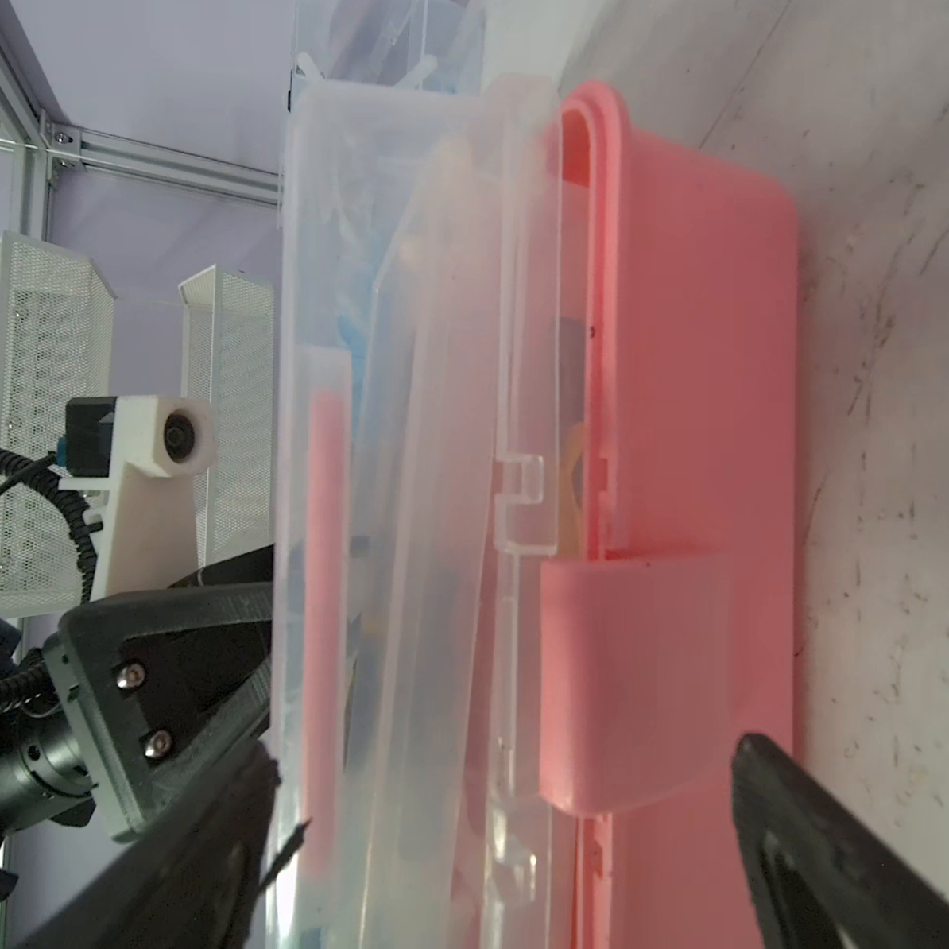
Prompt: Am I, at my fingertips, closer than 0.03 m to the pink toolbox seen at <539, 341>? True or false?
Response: false

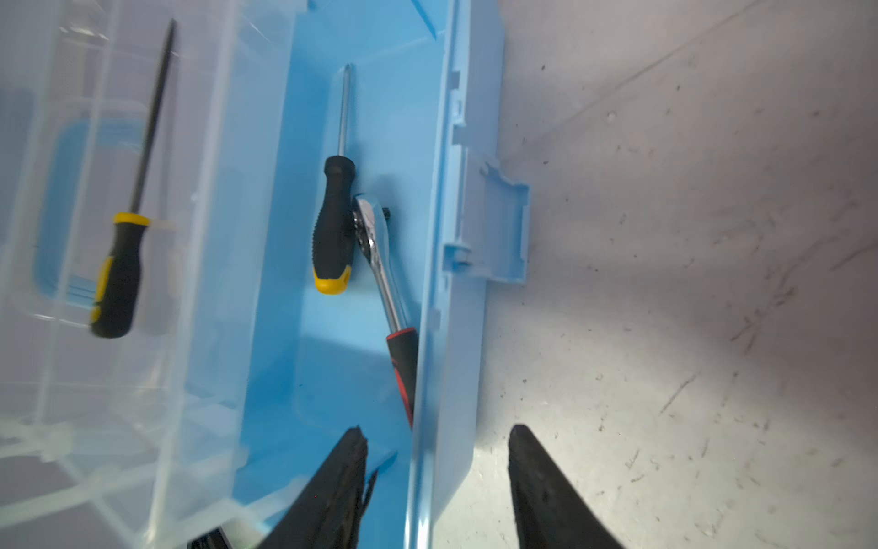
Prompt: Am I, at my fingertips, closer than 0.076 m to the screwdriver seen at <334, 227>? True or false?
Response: false

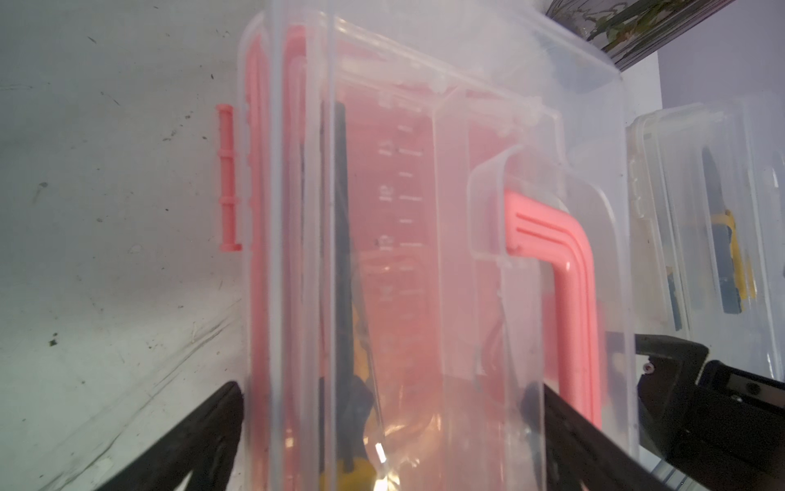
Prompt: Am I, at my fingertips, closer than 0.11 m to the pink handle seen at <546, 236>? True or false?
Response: true

